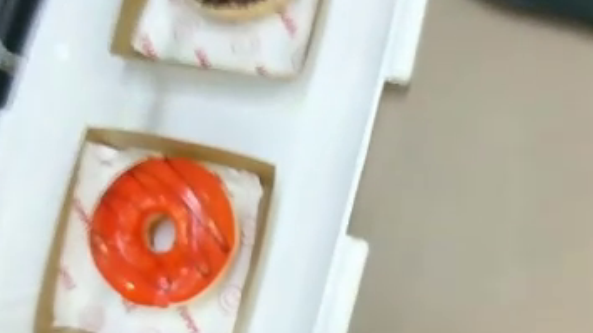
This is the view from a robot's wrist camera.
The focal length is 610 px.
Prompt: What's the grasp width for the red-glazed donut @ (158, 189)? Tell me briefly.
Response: About 9.2 cm across.

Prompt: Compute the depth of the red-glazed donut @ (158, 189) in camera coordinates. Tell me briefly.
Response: About 35.4 cm from the camera.

